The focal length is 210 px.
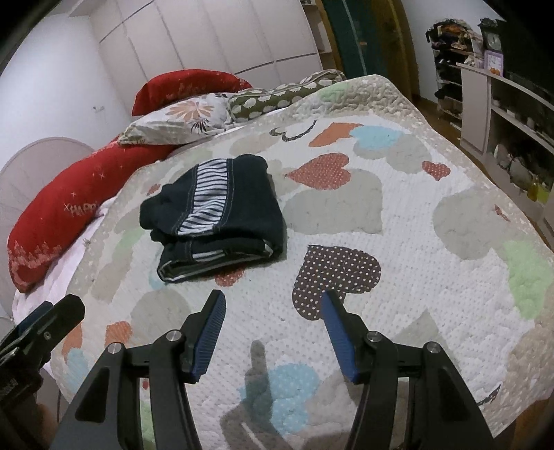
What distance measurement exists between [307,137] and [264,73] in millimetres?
1822

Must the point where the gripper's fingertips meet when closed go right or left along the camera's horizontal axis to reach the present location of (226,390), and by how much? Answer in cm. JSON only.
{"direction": "left", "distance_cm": 3.6}

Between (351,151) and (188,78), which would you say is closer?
(351,151)

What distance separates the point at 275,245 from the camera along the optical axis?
19.4cm

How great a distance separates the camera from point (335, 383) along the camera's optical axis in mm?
112

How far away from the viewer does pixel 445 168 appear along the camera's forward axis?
209 mm

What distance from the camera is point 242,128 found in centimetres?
57.5

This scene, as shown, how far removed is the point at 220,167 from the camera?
239 millimetres

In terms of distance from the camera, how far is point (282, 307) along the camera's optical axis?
16.6 centimetres

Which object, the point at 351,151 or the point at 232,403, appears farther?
the point at 351,151

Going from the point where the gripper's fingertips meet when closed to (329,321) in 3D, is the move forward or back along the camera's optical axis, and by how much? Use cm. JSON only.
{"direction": "back", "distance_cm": 2.6}

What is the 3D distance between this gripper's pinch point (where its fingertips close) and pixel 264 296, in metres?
0.051

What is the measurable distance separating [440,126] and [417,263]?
206.1cm

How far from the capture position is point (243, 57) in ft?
4.713

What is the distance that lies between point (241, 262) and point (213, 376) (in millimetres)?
114

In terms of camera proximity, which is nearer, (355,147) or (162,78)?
(355,147)

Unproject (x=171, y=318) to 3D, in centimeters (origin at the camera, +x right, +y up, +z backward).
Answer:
(-10.3, -8.2, -18.8)

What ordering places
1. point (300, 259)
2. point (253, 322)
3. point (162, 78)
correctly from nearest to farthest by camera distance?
1. point (253, 322)
2. point (300, 259)
3. point (162, 78)

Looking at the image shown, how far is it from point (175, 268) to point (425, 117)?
7.779 feet

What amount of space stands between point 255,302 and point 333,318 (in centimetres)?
9.3

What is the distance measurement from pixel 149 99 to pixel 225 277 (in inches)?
31.79

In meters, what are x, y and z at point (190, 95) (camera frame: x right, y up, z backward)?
(-0.344, 0.598, -0.696)

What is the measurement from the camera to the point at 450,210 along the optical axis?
169 millimetres

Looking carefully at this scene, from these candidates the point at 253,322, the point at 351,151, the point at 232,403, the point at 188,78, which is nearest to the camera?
the point at 232,403

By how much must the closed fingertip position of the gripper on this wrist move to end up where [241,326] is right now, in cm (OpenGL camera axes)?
(-2.7, -3.6, -3.5)

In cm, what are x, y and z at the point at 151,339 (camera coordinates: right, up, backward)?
(-12.5, -10.5, -17.6)

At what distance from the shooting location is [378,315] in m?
0.135
